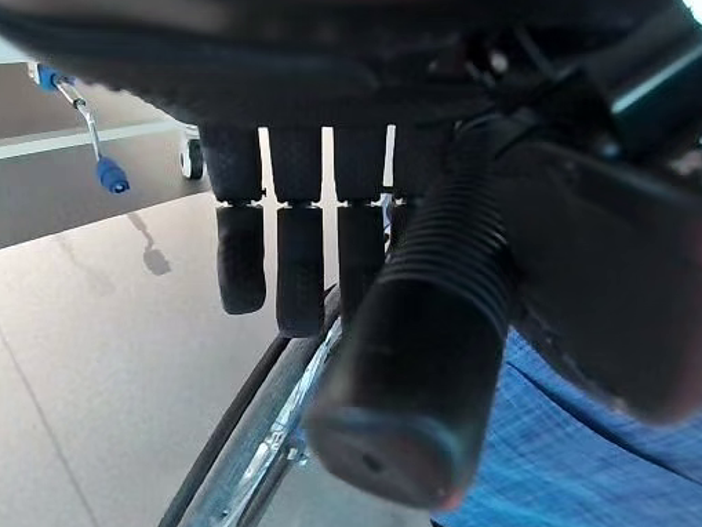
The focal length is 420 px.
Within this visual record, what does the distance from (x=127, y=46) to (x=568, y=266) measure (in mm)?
71

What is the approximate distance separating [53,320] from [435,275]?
0.862m

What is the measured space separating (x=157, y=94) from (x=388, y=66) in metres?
0.038

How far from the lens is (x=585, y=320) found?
0.221ft

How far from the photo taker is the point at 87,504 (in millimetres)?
588

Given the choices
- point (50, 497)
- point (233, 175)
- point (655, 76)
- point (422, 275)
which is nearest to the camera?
point (655, 76)

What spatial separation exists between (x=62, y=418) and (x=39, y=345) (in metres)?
0.140

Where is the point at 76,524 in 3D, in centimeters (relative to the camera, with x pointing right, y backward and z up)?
(-38.4, -56.8, -36.6)

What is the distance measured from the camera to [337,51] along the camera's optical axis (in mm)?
58

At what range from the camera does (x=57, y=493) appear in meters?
0.584

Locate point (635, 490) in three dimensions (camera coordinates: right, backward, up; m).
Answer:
(0.157, -0.234, -0.125)

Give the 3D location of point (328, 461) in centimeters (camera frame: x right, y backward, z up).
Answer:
(-0.4, -7.0, -3.3)

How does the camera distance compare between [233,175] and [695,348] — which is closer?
[695,348]

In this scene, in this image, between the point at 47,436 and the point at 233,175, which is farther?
the point at 47,436

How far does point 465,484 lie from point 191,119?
8.1 centimetres

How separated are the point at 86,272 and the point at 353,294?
0.876 metres

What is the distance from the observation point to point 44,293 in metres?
0.759

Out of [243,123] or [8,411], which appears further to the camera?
[8,411]

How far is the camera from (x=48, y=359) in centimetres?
69.4

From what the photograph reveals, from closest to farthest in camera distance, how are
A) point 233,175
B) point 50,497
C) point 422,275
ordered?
point 422,275
point 233,175
point 50,497

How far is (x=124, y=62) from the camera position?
0.059 m

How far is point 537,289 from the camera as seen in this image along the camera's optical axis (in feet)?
0.236

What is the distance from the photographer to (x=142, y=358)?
0.757 metres
